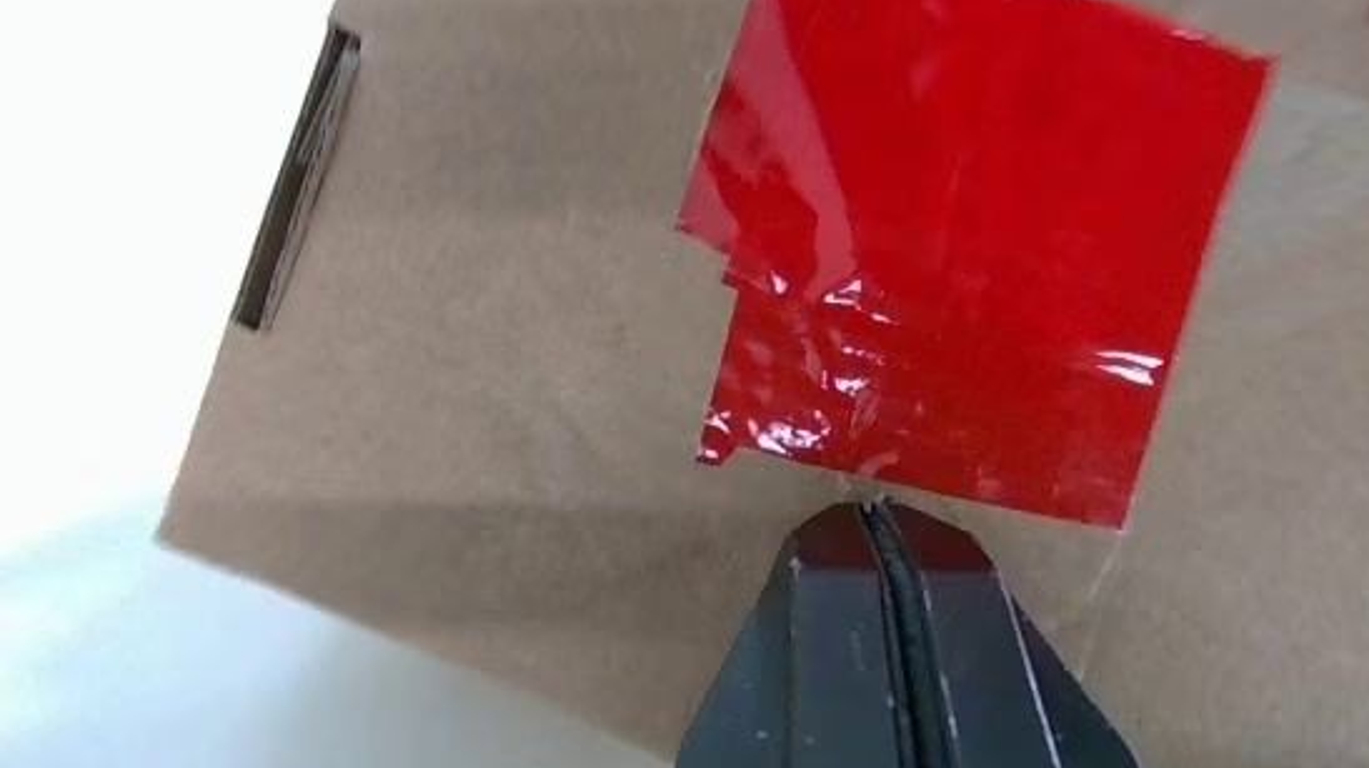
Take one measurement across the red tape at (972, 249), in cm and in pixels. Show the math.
True size ≈ 5.2 cm
Endpoints: (694, 158), (1184, 319)
Size in the image = √((1184 − 694)² + (319 − 158)²) = 516 px
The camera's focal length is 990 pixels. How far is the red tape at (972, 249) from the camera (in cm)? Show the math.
Depth = focal length × true size ÷ size in the image = 990 × 5.2 ÷ 516 = 10.0 cm
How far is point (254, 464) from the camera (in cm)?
10.7
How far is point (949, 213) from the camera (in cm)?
9.7
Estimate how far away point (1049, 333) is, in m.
0.099
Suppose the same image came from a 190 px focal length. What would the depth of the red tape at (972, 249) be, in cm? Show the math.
Depth = focal length × true size ÷ size in the image = 190 × 5.2 ÷ 516 = 1.9 cm
